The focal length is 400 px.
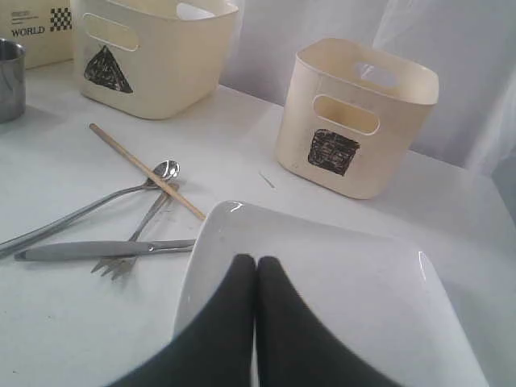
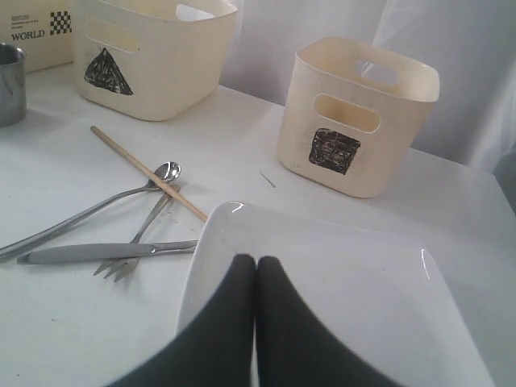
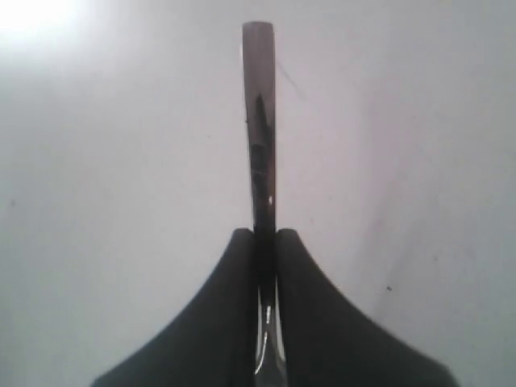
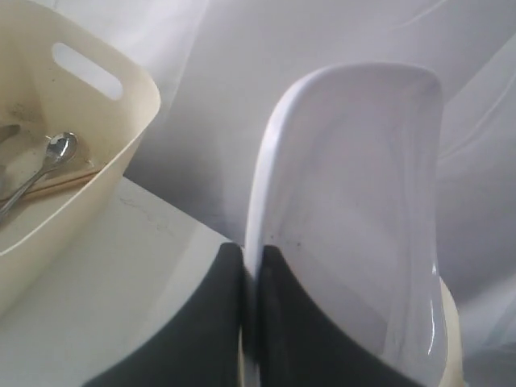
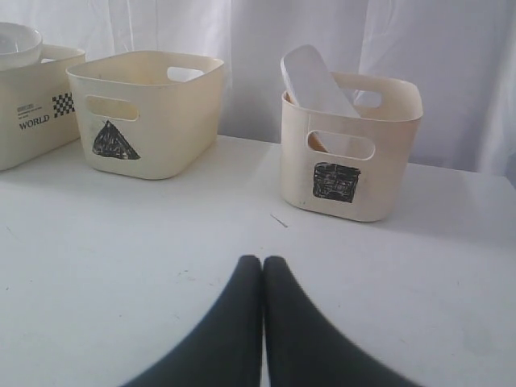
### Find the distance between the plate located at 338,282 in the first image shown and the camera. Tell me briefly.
Roughly 370 millimetres from the viewpoint.

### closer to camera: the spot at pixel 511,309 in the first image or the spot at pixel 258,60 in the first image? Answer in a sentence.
The closer one is the spot at pixel 511,309 in the first image.

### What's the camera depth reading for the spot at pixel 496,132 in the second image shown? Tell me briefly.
Close to 726 millimetres.

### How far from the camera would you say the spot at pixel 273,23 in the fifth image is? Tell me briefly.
Maybe 739 millimetres.

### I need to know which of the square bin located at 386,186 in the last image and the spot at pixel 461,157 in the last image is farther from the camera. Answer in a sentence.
My answer is the spot at pixel 461,157 in the last image.

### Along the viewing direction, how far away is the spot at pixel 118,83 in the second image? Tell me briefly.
Roughly 534 millimetres.

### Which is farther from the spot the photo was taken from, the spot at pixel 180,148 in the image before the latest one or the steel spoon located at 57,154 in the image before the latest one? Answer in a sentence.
I'd go with the spot at pixel 180,148 in the image before the latest one.

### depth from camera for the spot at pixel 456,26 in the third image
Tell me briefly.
The depth is 149 millimetres.

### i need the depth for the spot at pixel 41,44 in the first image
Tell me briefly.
Its depth is about 579 millimetres.

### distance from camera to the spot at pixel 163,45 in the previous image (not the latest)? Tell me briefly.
I'd say 436 millimetres.

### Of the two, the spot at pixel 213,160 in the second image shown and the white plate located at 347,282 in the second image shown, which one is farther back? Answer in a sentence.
The spot at pixel 213,160 in the second image shown is deeper.

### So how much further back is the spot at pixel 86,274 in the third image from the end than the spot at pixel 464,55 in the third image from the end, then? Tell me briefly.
Approximately 81 millimetres.

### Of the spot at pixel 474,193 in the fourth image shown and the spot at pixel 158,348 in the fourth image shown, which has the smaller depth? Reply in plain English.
Going with the spot at pixel 158,348 in the fourth image shown.

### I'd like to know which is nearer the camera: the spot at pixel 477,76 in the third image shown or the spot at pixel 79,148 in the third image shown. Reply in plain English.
Going with the spot at pixel 477,76 in the third image shown.

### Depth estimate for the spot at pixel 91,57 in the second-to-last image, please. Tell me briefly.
It's about 374 millimetres away.

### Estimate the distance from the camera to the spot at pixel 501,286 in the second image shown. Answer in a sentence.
The camera is 424 millimetres from the spot at pixel 501,286 in the second image shown.

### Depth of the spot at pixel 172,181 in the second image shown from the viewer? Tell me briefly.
453 millimetres or so.

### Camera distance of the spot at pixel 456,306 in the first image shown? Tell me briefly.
It's roughly 390 millimetres from the lens.

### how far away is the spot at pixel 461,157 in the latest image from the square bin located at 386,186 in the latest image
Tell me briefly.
Roughly 377 millimetres in a straight line.

